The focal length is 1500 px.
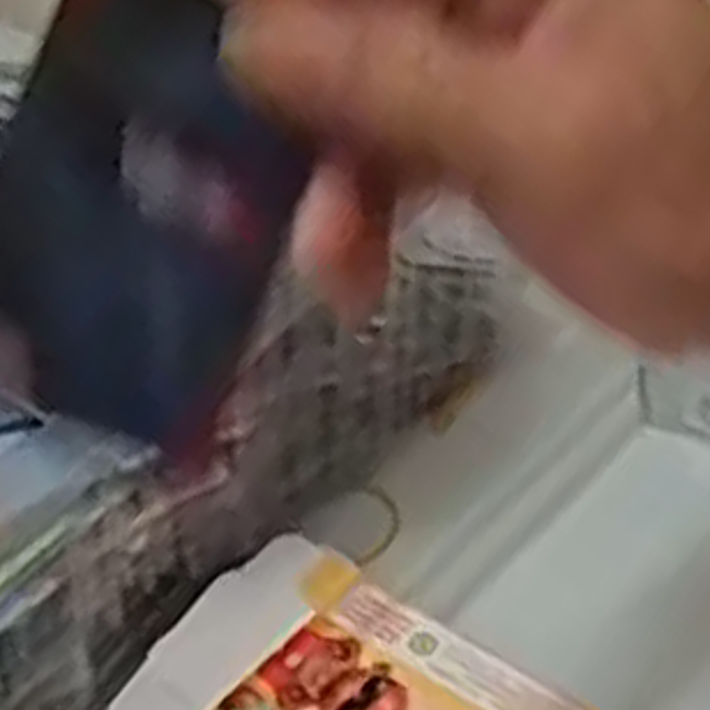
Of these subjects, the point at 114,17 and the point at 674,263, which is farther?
the point at 674,263

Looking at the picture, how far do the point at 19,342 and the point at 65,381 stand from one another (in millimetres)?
12

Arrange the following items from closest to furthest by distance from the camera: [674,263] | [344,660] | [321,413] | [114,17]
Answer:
[114,17] < [674,263] < [344,660] < [321,413]

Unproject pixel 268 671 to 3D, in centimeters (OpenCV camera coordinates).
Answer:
(-2.5, 9.2, 43.9)

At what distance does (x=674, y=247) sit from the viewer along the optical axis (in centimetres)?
28.2

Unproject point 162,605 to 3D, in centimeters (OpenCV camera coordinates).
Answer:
(-5.7, 7.5, 45.8)

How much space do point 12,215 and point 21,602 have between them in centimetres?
17.9

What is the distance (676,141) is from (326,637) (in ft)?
0.73

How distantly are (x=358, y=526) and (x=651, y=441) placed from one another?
10.5 centimetres

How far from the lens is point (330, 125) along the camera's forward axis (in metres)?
0.28

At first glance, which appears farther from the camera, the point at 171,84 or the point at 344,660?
the point at 344,660

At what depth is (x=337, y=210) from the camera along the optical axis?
0.29 m

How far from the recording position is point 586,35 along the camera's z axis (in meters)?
0.27

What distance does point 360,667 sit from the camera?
43.5 centimetres

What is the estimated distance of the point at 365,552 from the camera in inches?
19.96

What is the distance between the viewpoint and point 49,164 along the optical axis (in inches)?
9.93

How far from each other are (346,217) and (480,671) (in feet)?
0.60

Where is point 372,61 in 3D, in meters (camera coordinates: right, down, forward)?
(0.003, -0.053, 0.273)

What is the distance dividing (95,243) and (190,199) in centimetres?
2.0

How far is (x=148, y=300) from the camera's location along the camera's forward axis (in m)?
0.27

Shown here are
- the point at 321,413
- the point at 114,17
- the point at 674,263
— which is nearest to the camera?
the point at 114,17

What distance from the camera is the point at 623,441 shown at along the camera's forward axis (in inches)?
20.35
